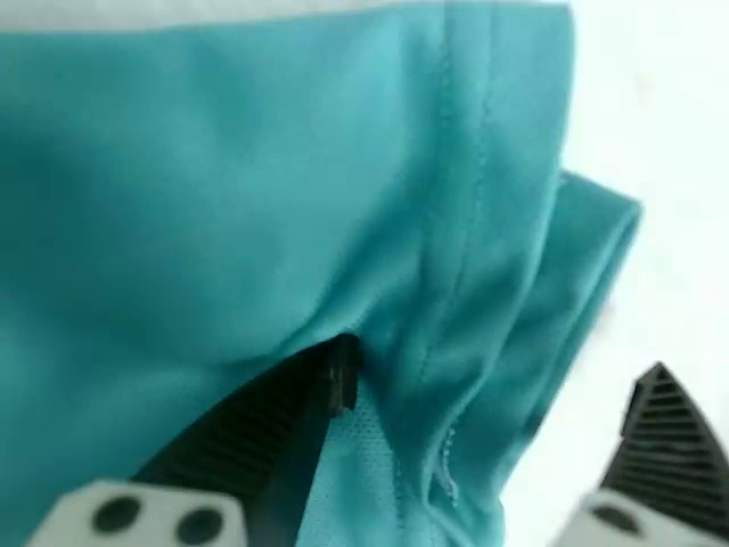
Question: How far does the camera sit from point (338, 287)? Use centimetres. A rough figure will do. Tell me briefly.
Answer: Looking through the camera, point (338, 287) is about 12 centimetres away.

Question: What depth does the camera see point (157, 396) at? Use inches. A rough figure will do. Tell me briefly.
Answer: In this image, the depth of point (157, 396) is roughly 5 inches.

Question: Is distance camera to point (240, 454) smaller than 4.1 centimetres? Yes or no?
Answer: No

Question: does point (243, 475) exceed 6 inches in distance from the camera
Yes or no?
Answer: No

